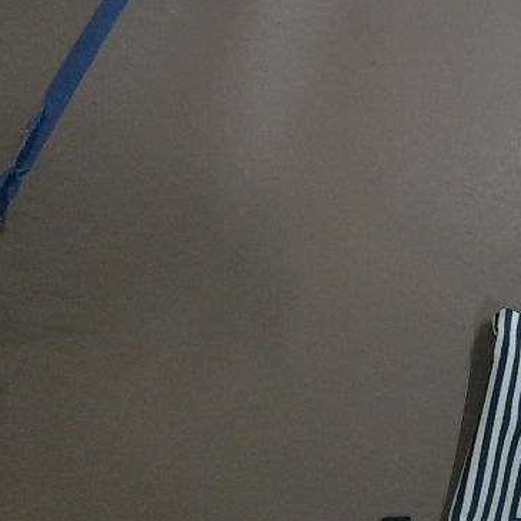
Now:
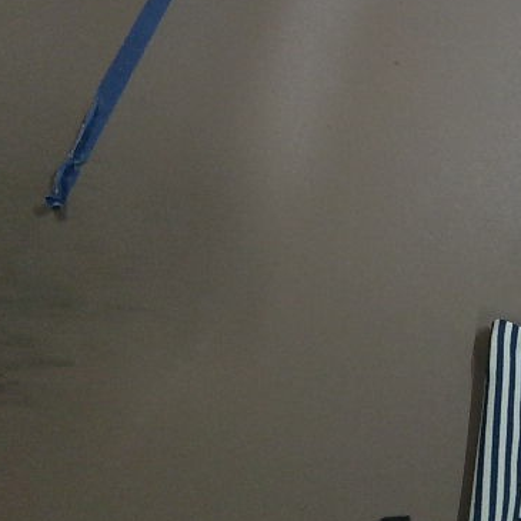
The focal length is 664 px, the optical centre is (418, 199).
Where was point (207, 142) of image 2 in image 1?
[164, 149]
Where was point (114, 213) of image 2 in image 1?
[58, 227]
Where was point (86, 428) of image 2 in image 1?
[17, 464]
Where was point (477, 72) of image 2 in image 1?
[461, 73]
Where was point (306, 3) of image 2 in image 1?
[277, 0]
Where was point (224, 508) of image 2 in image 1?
out of view
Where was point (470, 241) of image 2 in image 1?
[449, 256]
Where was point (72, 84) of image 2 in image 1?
[17, 88]
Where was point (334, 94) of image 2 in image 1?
[305, 97]
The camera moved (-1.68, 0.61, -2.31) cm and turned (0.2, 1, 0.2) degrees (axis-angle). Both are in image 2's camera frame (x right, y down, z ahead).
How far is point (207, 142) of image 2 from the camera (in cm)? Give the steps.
In image 1: (164, 149)
Lens distortion: small
Without the rotation = (164, 149) rotated by (-0.2, -1, -0.2) degrees = (151, 152)
Parallax in x = 151 - 207 = -56 px
Pixels from centre = 151 - 418 = -267 px
Depth = (focal length × move right - pixels from centre × move ahead) / parallax = (664 × (-1.68) - (-267) × (-2.31)) / (-56) = (-1115.52 - 616.77) / (-56) = -1732.29 / (-56) = 30.9 cm
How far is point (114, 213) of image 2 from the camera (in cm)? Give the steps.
In image 1: (58, 227)
Lens distortion: small
Without the rotation = (58, 227) rotated by (-0.2, -1, -0.2) degrees = (43, 231)
Parallax in x = 43 - 114 = -71 px
Pixels from centre = 43 - 418 = -375 px
Depth = (focal length × move right - pixels from centre × move ahead) / parallax = (664 × (-1.68) - (-375) × (-2.31)) / (-71) = (-1115.52 - 866.25) / (-71) = -1981.77 / (-71) = 27.9 cm
